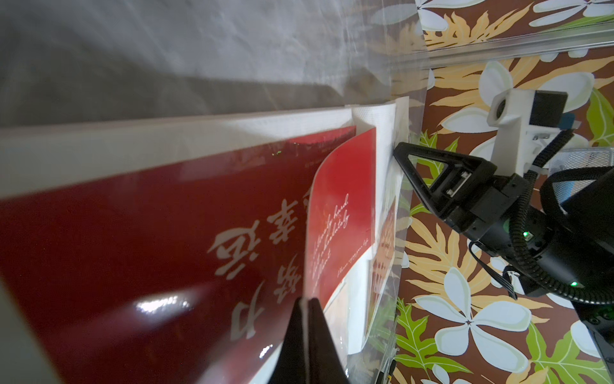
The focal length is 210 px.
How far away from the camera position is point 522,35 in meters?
0.46

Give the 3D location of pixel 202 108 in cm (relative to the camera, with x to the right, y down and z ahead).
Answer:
(-3.3, -2.5, 7.0)

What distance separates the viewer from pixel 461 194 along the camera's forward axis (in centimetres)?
21.4

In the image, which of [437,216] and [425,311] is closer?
[437,216]

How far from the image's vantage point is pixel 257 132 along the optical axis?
0.08m

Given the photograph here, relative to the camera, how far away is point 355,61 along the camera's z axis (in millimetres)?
162

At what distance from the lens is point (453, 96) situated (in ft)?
1.85

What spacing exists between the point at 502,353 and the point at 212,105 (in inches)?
34.18

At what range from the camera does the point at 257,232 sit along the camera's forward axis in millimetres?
85

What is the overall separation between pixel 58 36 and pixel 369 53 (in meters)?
0.19

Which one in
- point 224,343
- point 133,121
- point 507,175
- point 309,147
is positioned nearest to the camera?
point 133,121

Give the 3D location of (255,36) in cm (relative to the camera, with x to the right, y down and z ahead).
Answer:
(-1.9, -5.5, 8.3)

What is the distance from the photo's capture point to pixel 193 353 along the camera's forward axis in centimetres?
7.0

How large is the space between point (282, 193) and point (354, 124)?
78mm

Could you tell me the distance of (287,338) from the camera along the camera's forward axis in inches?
2.78

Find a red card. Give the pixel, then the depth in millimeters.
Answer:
[342,213], 139 millimeters

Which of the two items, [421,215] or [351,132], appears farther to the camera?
[421,215]
